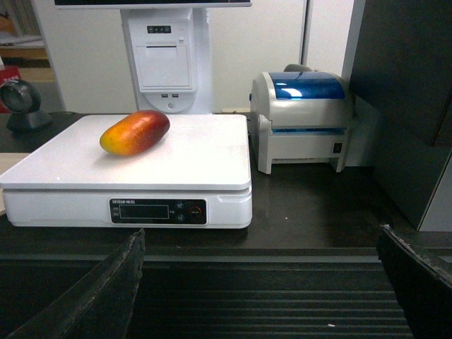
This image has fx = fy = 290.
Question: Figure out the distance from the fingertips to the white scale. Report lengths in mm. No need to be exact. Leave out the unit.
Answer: 317

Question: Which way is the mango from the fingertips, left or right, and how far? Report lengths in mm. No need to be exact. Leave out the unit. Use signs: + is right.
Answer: -150

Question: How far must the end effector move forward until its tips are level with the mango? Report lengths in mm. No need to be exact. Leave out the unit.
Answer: 324

